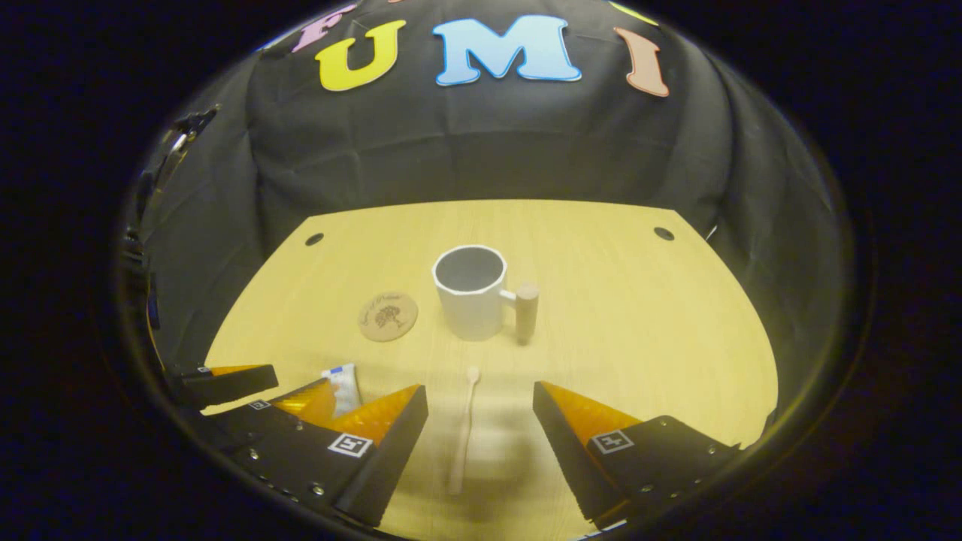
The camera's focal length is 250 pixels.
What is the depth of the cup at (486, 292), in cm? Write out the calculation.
True size ≈ 9.0 cm
Edges: (438, 291), (538, 294)
Size in the image = √((538 - 438)² + (294 - 291)²) = 100 px
Distance = focal length · true size / size in the image = 250 · 9.0 / 100 = 22.5 cm
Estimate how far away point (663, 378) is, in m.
0.228
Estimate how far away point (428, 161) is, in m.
0.582
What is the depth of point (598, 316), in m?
0.310
